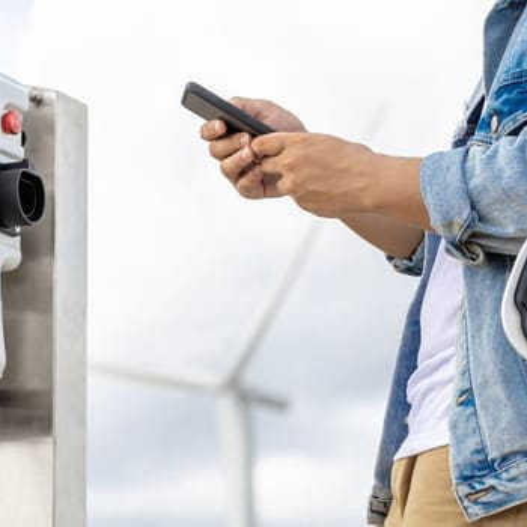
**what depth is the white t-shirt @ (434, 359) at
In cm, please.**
339

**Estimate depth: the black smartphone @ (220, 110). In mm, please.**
3457

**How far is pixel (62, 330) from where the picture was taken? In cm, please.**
377

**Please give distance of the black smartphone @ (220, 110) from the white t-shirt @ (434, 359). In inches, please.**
17

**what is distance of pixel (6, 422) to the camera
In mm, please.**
3773

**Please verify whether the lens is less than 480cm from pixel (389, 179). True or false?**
true

